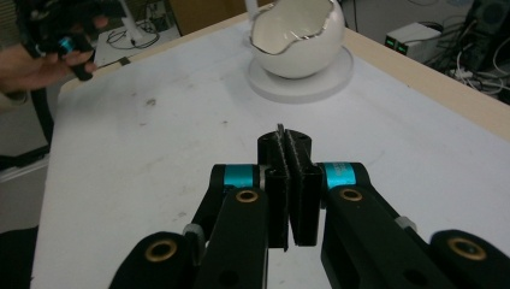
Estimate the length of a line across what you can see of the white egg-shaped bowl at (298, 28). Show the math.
Real size ≈ 13.0 cm
Edges: (250, 39), (342, 39)
Size in the image = 342 − 250 = 92 px
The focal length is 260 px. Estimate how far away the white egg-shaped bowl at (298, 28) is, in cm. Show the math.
Distance = focal length × real size ÷ size in the image = 260 × 13.0 ÷ 92 = 36.7 cm
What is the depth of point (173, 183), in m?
0.314
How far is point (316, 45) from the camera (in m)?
0.322
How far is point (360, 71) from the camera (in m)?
0.399
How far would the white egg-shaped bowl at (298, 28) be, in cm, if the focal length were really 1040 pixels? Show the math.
Distance = focal length × real size ÷ size in the image = 1040 × 13.0 ÷ 92 = 147.0 cm
